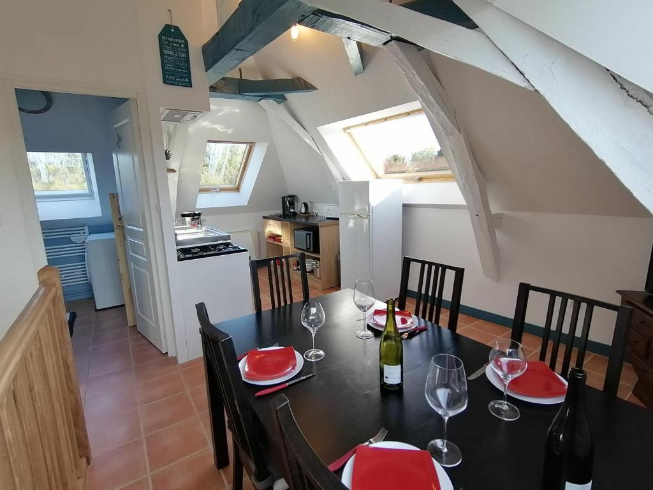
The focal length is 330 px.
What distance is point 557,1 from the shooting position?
1.14 meters

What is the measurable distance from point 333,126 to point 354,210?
989mm

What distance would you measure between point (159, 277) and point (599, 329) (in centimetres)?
354

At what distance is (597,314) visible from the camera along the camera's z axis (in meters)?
2.65

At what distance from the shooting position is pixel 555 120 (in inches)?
82.5

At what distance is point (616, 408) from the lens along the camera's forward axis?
38.4 inches

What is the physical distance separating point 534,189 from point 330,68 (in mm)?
2038

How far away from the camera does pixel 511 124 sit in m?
2.33

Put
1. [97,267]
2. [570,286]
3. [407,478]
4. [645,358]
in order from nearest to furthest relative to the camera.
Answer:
[407,478] → [645,358] → [570,286] → [97,267]

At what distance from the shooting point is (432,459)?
81 centimetres

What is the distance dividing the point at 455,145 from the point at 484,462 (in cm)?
226

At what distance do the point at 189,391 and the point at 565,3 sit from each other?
282 centimetres

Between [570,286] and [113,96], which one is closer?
[113,96]

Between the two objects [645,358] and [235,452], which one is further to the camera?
[645,358]

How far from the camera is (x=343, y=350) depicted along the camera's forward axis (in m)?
1.38

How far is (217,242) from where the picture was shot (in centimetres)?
305

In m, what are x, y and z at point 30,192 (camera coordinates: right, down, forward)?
(-1.88, -0.34, 2.10)

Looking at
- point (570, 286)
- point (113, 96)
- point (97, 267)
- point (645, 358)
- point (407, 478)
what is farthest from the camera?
point (97, 267)

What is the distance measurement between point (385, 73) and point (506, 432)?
8.55ft

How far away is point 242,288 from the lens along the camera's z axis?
2.94 meters

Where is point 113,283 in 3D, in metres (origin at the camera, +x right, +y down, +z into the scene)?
(-2.51, 0.45, 3.88)

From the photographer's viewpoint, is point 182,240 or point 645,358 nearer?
point 645,358

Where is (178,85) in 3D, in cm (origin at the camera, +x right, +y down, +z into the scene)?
(-111, -120, 248)
